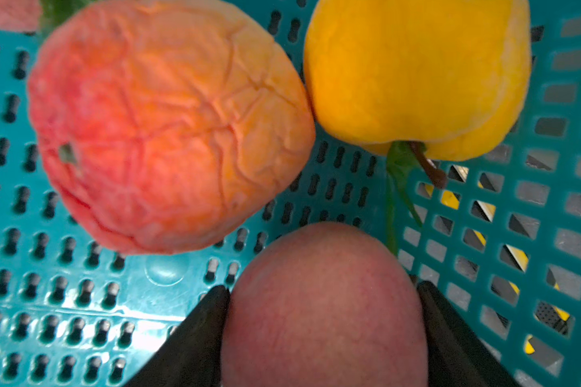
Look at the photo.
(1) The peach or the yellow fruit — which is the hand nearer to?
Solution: the peach
